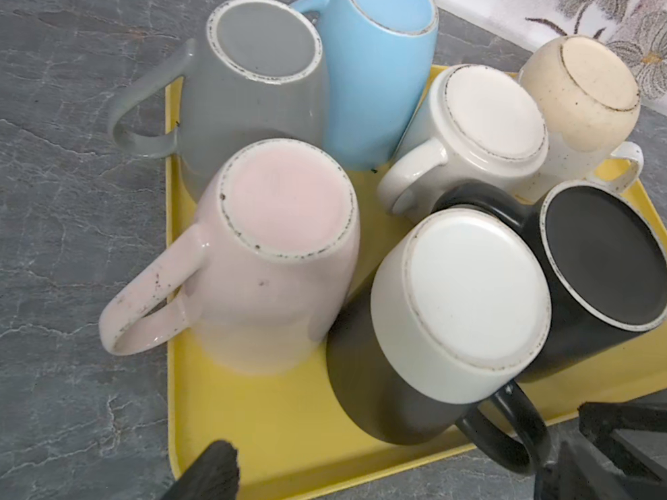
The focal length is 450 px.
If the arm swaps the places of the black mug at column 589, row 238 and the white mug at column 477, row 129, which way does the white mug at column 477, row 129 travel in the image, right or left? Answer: right
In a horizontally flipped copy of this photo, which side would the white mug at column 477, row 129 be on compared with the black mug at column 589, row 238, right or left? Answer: right
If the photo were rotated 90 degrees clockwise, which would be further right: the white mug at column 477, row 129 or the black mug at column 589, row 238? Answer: the white mug
